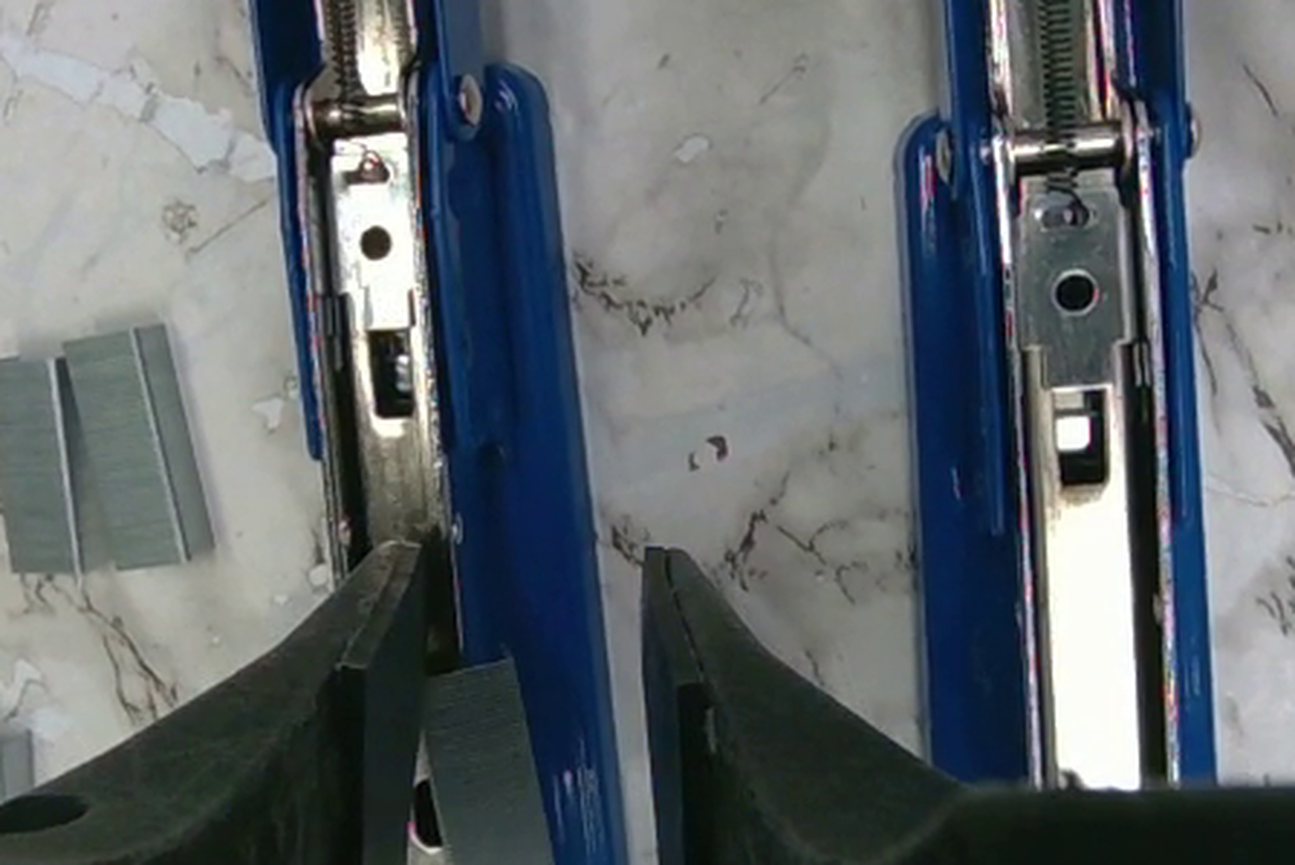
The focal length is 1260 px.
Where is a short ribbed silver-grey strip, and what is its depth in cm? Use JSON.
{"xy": [122, 374], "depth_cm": 18.1}
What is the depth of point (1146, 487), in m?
0.134
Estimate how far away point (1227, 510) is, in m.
0.157
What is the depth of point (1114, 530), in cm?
13.5
